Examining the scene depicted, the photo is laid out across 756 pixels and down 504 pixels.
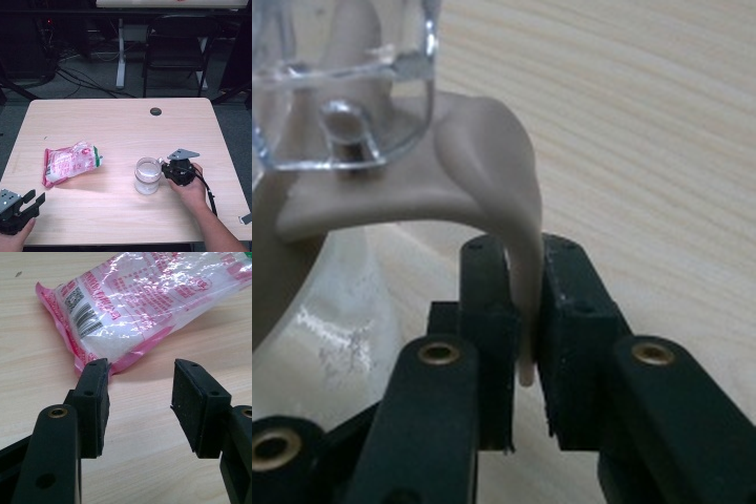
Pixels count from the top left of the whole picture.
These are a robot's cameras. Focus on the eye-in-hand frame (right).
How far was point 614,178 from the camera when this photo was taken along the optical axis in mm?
170

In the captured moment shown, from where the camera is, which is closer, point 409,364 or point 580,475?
point 409,364

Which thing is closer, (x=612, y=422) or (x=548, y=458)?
(x=612, y=422)

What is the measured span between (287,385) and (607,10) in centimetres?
20.0

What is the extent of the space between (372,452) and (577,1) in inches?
8.86

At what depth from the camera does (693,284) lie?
0.148 metres

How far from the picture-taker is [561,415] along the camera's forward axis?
79 millimetres

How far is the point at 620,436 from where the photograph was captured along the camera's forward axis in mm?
72

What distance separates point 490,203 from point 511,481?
0.076m

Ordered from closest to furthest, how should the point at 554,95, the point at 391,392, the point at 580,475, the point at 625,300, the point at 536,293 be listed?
1. the point at 391,392
2. the point at 536,293
3. the point at 580,475
4. the point at 625,300
5. the point at 554,95

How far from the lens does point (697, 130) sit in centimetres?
18.3

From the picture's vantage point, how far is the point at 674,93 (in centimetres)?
19.4

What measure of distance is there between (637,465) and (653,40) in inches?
7.47

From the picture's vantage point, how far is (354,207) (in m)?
0.072

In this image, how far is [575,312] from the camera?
7.6cm

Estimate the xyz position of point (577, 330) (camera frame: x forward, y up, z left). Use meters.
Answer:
(0.076, -0.012, -0.011)

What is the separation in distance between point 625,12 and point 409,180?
19.0 centimetres

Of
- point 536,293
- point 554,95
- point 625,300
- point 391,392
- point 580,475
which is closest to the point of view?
point 391,392

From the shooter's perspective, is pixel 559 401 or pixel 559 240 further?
pixel 559 240

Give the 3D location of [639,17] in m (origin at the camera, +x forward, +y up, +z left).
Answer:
(0.220, 0.103, -0.059)

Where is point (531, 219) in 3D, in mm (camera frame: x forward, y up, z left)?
(79, 5, -4)

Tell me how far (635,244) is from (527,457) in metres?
0.071

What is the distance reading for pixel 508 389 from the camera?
0.077 metres
